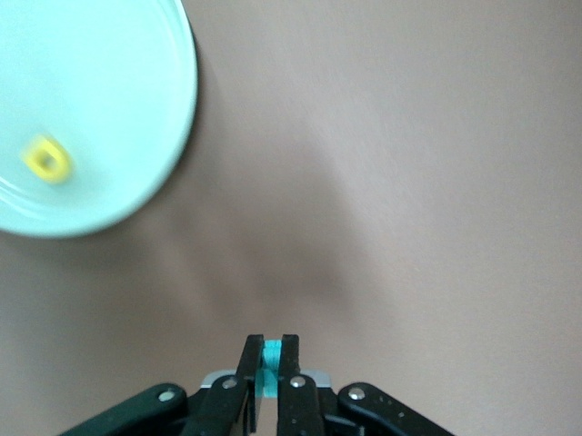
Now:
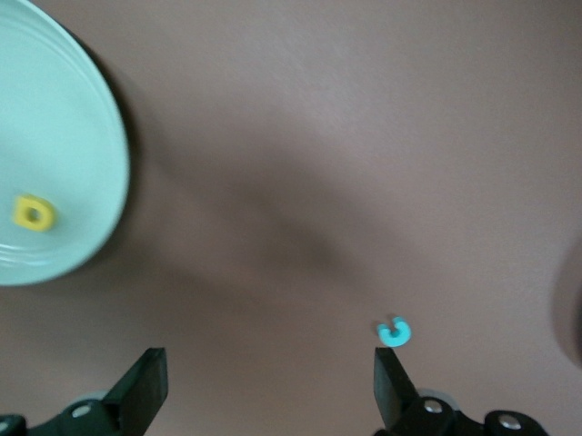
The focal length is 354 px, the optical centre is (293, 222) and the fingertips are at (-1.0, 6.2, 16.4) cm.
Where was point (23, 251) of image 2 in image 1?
[18, 193]
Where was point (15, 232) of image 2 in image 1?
[18, 170]
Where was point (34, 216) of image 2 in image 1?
[46, 163]
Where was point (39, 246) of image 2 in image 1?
[38, 196]
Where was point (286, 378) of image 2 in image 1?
out of view
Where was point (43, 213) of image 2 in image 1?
[58, 164]
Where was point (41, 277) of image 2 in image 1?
[26, 230]
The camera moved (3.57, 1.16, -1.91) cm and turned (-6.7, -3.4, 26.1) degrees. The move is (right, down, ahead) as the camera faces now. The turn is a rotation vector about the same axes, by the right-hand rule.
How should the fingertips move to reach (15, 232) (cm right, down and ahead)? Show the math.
In image 1: (18, 170)
Lens distortion: small
With the camera's turn undone = (18, 170) rotated by (6.7, 3.4, -26.1) degrees = (45, 250)
Parallax in x = 45 - 15 = 30 px
Pixels from centre = 45 - 293 = -248 px
Depth = (focal length · move right - pixels from centre · move ahead) / parallax = (354 · 3.57 - (-248) · (-1.91)) / 30 = (1263.78 - 473.68) / 30 = 790.1 / 30 = 26.3 cm
Right of the camera ≈ -21.0 cm
Down from the camera ≈ 0.8 cm
From the fingertips = (right, down, depth) - fingertips = (-21.0, 0.8, 26.3) - (-1.0, 6.2, 16.4) = (-20.0, -5.4, 9.9) cm
Is that point where the fingertips would close? no
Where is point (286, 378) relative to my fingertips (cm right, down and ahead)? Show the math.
In image 1: out of view, so can't triangulate
Estimated depth ≈ 30.9 cm
Right of the camera ≈ -0.6 cm
Down from the camera ≈ 13.8 cm
From the fingertips = (right, down, depth) - fingertips = (-0.6, 13.8, 30.9) - (-1.0, 6.2, 16.4) = (0.4, 7.6, 14.5) cm
Is that point where the fingertips would close? no
